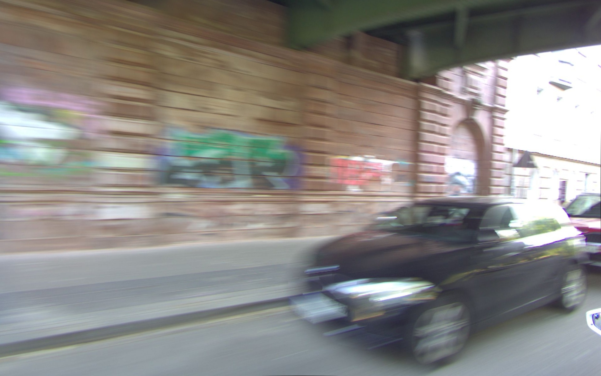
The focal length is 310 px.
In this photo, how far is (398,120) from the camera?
9.37 m

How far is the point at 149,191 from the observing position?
5.99m

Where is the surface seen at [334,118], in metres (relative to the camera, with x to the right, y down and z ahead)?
(0.84, -1.82, 8.20)

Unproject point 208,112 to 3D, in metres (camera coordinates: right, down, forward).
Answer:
(-2.03, -1.60, 6.62)

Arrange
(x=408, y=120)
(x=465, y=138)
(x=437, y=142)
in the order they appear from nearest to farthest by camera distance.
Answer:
(x=408, y=120), (x=437, y=142), (x=465, y=138)

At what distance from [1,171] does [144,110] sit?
2.37 m

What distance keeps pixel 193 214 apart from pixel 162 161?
1.20m

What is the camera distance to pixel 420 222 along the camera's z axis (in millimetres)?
4838

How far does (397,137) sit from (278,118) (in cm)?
399

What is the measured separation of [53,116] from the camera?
17.4 feet

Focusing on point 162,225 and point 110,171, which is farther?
point 162,225

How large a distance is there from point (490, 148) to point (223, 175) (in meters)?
10.3

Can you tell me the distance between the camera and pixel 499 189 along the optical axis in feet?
40.4

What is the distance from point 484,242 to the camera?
312 cm

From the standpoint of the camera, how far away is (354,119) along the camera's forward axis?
8519 millimetres

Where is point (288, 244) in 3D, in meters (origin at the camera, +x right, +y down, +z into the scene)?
(-0.33, 1.19, 7.12)

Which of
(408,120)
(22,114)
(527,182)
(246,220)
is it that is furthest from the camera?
(527,182)

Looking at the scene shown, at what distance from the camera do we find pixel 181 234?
20.9 feet

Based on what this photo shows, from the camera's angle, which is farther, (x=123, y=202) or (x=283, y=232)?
(x=283, y=232)

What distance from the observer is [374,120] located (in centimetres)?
896

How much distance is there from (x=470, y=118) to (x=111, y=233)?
11501mm

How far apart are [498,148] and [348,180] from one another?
288 inches

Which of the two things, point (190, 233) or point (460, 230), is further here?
point (190, 233)
